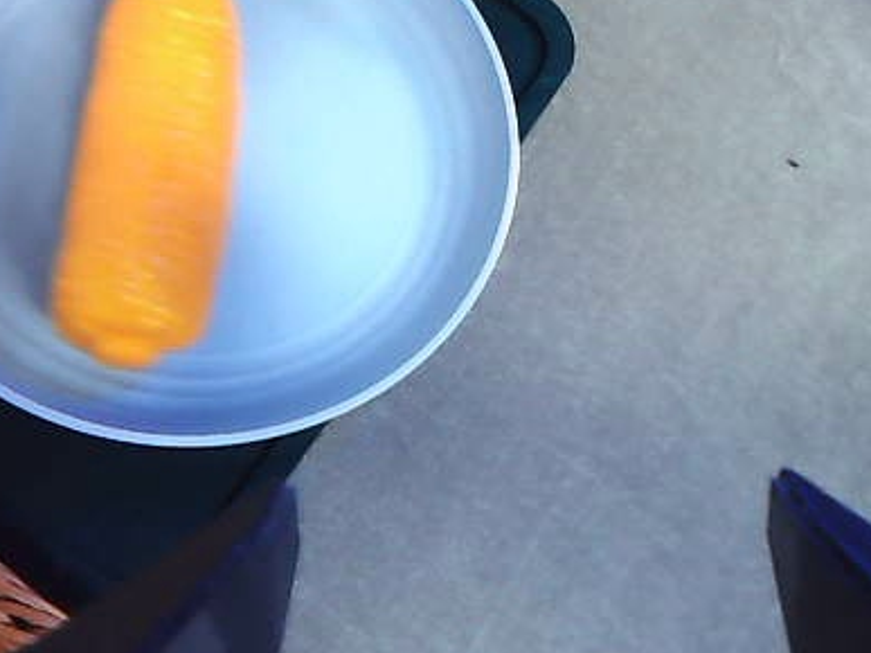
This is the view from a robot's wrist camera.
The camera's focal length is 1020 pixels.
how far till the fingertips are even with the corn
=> 18.0 centimetres
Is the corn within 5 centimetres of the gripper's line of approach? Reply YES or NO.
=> NO
